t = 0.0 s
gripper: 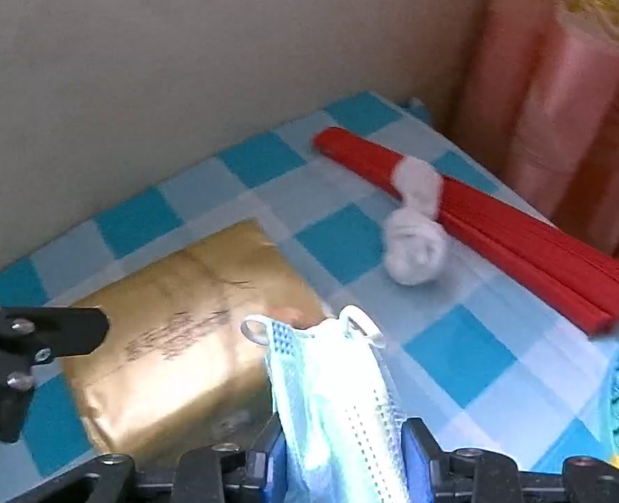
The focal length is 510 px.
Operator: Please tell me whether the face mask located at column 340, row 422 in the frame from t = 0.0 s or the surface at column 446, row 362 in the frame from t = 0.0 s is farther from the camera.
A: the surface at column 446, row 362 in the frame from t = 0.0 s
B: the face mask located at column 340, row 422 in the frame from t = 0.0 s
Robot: A: the surface at column 446, row 362 in the frame from t = 0.0 s
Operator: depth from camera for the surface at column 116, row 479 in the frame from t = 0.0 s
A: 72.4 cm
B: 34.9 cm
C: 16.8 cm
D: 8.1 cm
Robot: D: 8.1 cm
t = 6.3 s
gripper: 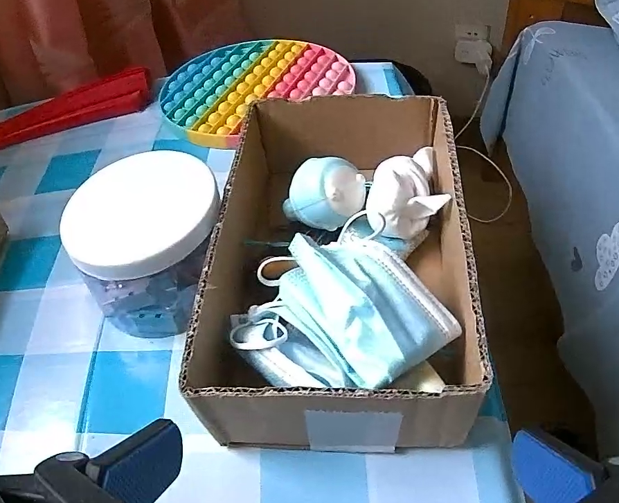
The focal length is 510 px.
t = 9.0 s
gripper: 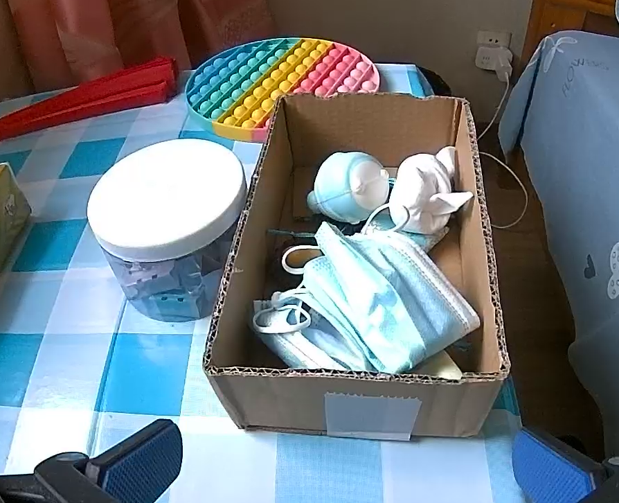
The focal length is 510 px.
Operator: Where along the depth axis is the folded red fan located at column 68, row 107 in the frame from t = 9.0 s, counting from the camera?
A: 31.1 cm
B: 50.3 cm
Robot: B: 50.3 cm
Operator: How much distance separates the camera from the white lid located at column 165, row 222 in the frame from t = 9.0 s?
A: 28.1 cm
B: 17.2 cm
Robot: A: 28.1 cm
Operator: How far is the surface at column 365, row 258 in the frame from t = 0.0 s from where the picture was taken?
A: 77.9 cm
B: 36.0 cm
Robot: B: 36.0 cm
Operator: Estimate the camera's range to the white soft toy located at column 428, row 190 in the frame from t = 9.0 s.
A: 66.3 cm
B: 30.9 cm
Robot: B: 30.9 cm
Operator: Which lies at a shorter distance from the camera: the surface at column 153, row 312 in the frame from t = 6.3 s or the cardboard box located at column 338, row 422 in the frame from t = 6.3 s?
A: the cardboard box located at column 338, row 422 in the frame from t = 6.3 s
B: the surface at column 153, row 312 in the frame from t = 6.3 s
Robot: A: the cardboard box located at column 338, row 422 in the frame from t = 6.3 s
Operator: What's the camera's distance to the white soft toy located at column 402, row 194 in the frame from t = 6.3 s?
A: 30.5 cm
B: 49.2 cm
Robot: A: 30.5 cm
